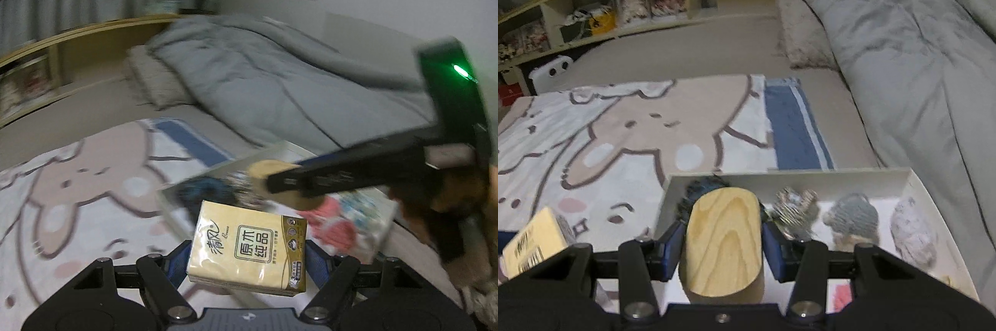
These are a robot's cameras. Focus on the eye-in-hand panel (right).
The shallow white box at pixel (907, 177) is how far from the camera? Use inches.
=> 12.5
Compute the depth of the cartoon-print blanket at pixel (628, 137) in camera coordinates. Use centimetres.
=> 49.4
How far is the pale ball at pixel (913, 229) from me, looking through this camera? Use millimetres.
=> 251
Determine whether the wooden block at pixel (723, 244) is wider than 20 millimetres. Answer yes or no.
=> Yes
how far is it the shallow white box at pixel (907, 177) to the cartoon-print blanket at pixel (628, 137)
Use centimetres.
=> 45.4
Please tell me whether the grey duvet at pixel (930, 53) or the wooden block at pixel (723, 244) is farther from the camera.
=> grey duvet
